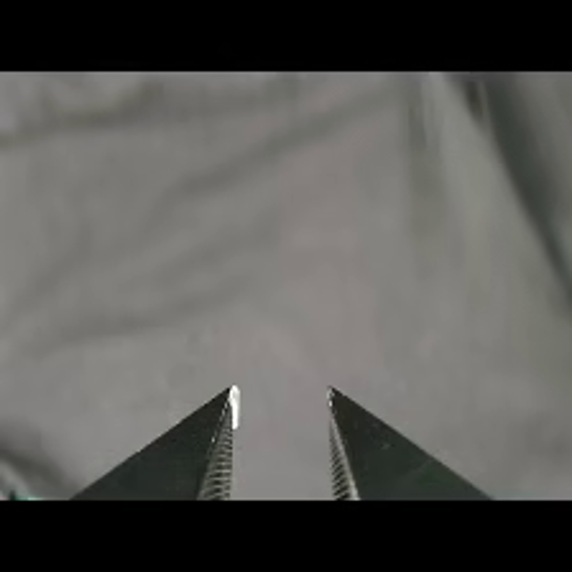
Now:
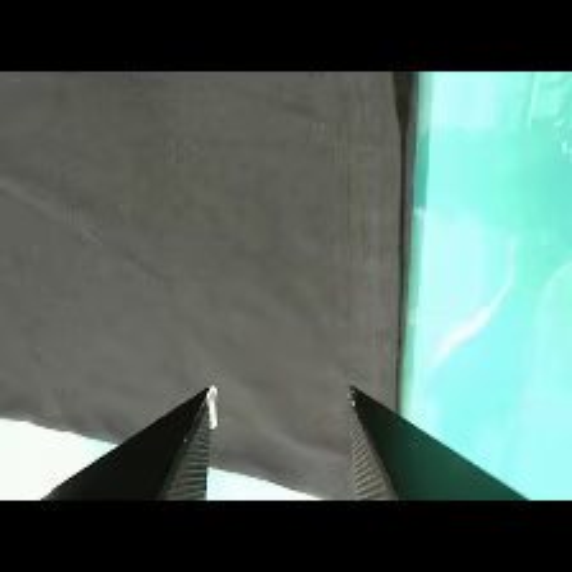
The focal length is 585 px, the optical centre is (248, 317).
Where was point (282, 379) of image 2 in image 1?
out of view
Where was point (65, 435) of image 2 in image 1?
out of view
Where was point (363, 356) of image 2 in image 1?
out of view
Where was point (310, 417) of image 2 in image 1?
out of view
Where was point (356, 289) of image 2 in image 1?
out of view
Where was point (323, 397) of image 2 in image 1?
out of view
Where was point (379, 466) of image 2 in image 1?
on the gripper
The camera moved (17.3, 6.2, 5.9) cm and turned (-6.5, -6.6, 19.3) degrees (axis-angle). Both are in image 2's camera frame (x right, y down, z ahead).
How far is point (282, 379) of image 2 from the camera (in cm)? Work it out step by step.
Match in image 1: out of view, so can't triangulate
Depth by eye ≈ 31.2 cm
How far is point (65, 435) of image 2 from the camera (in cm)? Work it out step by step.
Match in image 1: out of view, so can't triangulate
Depth by eye ≈ 39.9 cm
